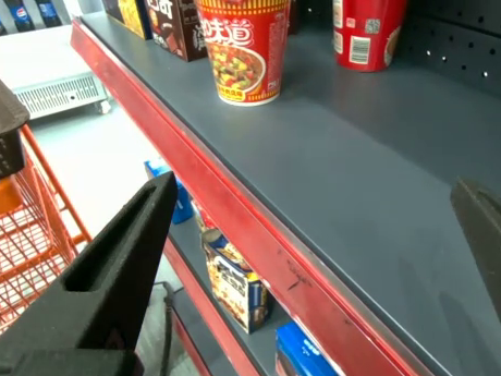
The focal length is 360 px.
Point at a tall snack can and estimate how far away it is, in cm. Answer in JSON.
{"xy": [243, 23], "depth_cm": 33.1}
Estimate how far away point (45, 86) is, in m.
1.664
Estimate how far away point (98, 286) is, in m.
0.080
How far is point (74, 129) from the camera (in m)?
1.781
